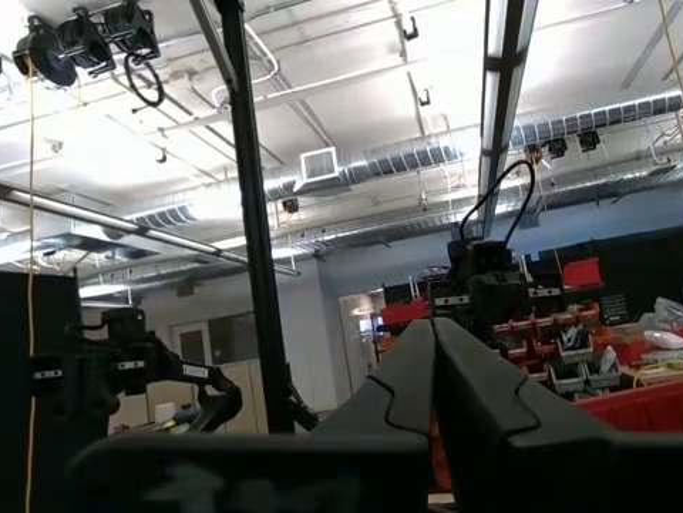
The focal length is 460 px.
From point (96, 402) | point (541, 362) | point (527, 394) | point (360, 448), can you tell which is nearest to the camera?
point (360, 448)

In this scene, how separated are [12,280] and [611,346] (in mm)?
2865

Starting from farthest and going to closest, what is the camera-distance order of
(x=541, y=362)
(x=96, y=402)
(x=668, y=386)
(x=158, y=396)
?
(x=158, y=396)
(x=541, y=362)
(x=96, y=402)
(x=668, y=386)

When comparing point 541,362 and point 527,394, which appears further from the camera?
point 541,362

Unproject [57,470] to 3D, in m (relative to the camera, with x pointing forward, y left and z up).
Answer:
(2.237, 1.309, -0.995)

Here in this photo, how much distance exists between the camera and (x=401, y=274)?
4.991 m

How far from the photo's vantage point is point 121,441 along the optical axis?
3.6 centimetres

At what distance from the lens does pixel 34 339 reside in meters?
2.344

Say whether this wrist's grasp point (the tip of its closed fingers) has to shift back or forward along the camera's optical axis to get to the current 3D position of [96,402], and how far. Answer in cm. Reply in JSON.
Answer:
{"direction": "forward", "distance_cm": 60.9}

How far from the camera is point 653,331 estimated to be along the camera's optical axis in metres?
2.301

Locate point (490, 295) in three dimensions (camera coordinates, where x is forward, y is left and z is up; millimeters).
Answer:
(554, -185, -48)

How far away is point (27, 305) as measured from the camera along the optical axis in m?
2.376

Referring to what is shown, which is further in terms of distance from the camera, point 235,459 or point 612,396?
point 612,396

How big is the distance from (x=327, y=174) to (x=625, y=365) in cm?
241.8

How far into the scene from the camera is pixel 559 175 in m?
4.153

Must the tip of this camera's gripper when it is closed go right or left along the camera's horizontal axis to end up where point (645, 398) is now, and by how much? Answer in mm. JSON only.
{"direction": "right", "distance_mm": 290}

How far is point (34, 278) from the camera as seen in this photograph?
2442mm

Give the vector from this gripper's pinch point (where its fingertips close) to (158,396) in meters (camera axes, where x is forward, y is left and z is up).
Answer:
(3.276, 1.312, -0.980)

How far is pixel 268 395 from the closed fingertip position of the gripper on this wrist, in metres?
0.712

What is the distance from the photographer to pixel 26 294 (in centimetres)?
238.8

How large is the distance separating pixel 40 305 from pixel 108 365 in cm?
203.2

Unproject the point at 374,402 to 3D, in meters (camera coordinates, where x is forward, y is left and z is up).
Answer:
(0.064, -0.005, -0.020)

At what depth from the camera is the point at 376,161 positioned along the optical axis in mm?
3641

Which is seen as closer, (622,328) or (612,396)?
(612,396)

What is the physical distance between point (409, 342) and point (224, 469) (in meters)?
0.057

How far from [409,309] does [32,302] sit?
193.1 centimetres

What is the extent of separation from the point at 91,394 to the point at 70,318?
2.097m
